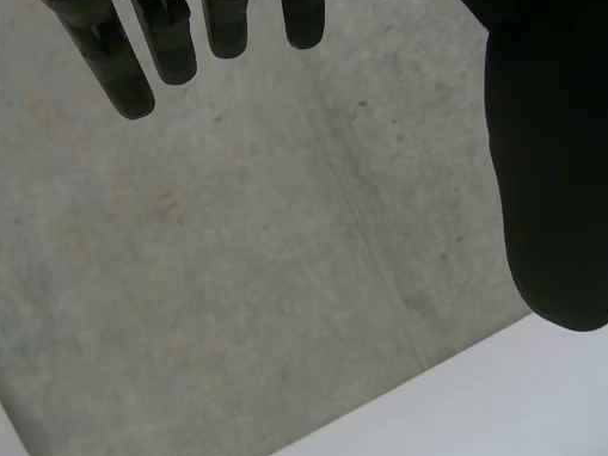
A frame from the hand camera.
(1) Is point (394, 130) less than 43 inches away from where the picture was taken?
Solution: Yep
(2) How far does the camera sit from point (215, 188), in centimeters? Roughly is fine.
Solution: It's about 69 centimeters away.
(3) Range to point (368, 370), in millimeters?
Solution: The camera is 727 millimeters from point (368, 370).
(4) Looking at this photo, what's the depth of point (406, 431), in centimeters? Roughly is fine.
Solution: Close to 62 centimeters.
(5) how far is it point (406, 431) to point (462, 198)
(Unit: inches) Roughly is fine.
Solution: They're about 14 inches apart.
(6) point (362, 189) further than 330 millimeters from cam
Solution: Yep
